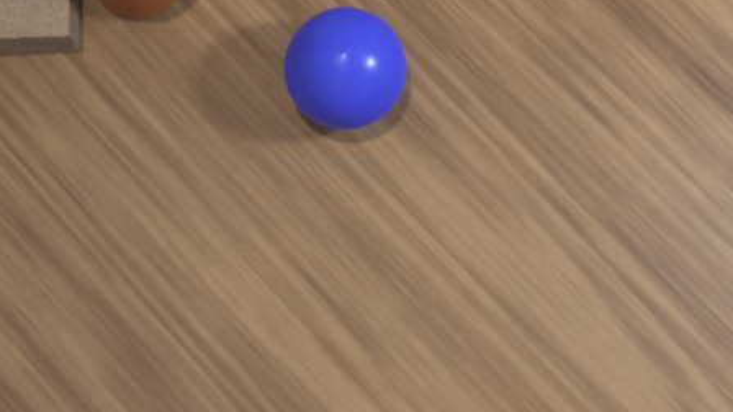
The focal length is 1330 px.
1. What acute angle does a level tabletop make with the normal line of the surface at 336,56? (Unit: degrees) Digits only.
79
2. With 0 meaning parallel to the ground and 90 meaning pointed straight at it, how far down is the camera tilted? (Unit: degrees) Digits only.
81
